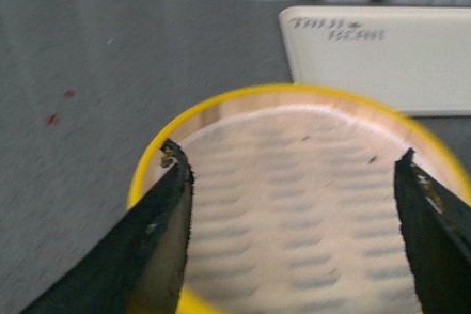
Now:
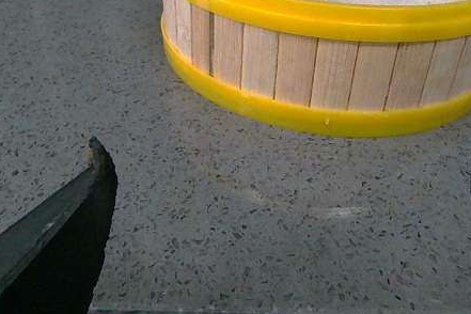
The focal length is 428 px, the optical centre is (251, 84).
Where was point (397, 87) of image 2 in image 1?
out of view
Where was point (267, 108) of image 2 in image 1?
out of view
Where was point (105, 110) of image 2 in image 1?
out of view
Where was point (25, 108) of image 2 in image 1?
out of view
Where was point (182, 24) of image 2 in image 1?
hidden
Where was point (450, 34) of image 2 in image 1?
out of view
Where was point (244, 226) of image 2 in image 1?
out of view
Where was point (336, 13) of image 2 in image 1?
out of view
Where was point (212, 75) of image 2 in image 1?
out of view
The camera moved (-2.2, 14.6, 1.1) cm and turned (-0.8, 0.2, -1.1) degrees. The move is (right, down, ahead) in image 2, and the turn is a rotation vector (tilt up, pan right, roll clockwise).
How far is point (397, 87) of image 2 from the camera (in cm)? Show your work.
In image 1: out of view, so can't triangulate
Depth by eye ~ 19.7 cm
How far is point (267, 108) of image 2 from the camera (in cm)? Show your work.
In image 1: out of view, so can't triangulate
Depth by eye ~ 21.0 cm
